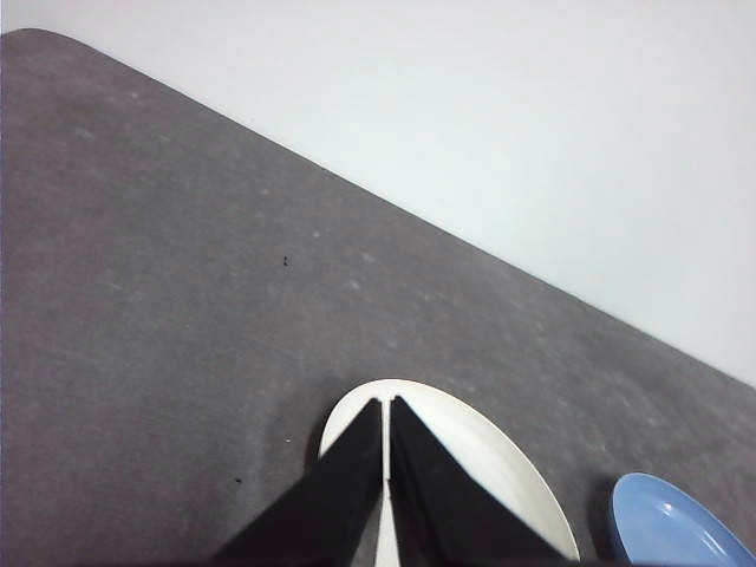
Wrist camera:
in-plane offset from the tool axis to the white plate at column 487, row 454:
3.1 in to the right, 8.2 in down
forward gripper travel left to the white plate:
10.0 in
